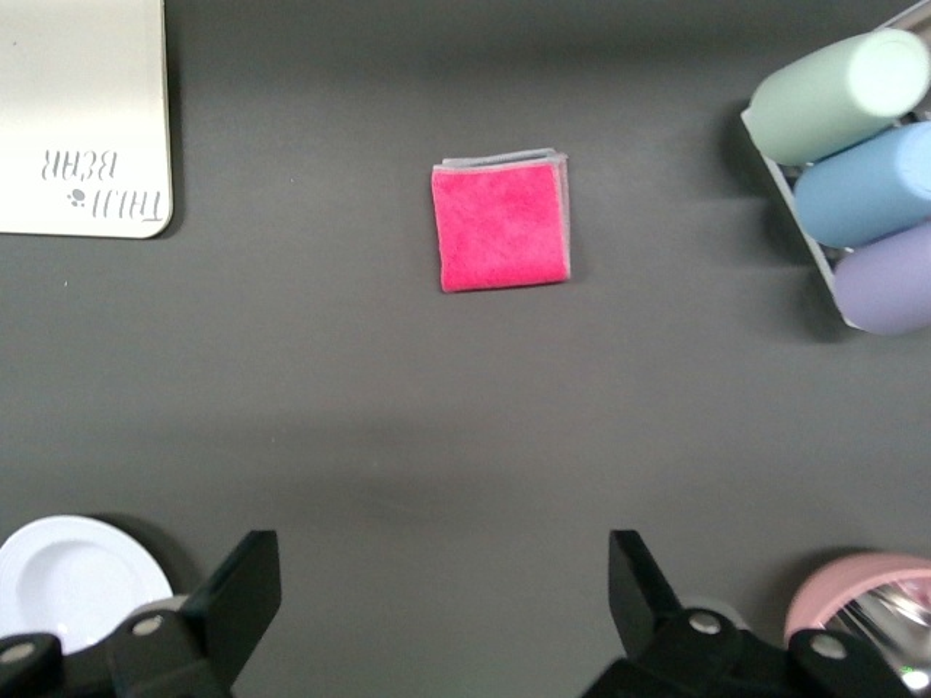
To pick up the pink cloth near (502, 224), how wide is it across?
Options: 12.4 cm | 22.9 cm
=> 12.4 cm
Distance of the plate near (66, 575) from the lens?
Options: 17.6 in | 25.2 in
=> 25.2 in
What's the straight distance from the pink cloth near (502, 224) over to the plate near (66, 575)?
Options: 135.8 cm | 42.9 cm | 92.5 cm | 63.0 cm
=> 63.0 cm
